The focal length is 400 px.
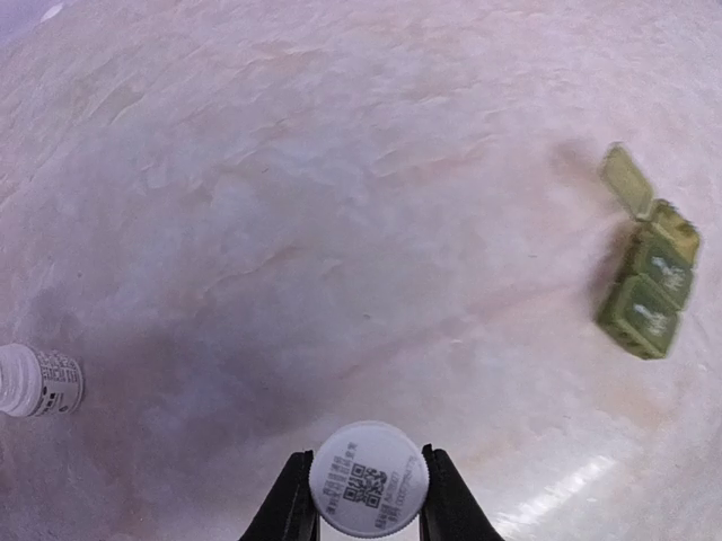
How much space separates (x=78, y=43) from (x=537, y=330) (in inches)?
15.71

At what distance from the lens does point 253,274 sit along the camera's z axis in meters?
0.185

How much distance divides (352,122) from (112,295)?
160 millimetres

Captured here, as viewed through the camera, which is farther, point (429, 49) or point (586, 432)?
point (429, 49)

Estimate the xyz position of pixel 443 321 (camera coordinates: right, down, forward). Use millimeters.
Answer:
(38, 23, 181)

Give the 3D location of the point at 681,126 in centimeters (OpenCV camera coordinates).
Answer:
(25.1, -11.4, 22.8)

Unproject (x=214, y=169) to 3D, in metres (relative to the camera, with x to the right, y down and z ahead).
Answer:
(-0.080, -0.055, 0.201)

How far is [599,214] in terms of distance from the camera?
0.658 feet

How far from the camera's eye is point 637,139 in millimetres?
220

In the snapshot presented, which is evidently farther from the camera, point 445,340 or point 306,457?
point 445,340

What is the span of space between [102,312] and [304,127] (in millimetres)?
148

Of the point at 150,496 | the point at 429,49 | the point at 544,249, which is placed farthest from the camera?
the point at 429,49

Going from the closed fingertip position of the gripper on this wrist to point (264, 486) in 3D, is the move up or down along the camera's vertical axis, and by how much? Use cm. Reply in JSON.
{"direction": "down", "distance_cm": 4.6}

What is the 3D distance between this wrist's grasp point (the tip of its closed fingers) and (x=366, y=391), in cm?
7.7

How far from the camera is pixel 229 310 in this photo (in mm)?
180

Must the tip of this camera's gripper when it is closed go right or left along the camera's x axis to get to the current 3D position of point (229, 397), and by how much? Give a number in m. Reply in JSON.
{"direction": "left", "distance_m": 0.061}

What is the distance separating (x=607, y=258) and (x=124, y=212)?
26.9 cm

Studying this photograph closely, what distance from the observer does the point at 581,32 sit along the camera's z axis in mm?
251

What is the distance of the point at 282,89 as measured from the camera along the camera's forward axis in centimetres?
21.8

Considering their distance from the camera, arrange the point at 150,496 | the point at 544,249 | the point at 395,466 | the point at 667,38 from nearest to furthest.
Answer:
the point at 395,466
the point at 150,496
the point at 544,249
the point at 667,38

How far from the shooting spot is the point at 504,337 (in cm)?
17.9

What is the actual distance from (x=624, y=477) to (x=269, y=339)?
0.646 feet

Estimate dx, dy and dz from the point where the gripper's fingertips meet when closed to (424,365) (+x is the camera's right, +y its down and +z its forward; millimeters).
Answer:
(27, -8, 81)

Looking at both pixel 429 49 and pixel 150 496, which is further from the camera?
pixel 429 49

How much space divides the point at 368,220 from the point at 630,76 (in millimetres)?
250

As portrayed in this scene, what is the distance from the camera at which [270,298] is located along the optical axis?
0.597ft

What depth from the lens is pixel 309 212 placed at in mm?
195
